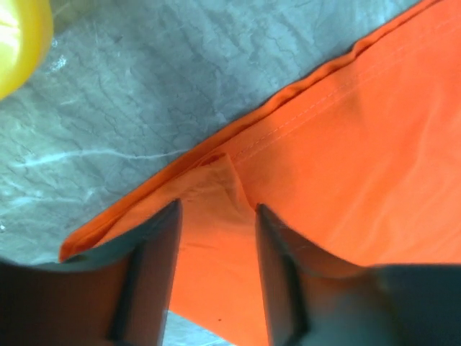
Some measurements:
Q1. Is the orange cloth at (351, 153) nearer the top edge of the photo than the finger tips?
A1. yes

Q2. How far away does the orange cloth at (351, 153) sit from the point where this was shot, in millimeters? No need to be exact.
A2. approx. 187 mm

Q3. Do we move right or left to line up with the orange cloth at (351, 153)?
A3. right

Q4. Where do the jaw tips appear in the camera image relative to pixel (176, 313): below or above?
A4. above

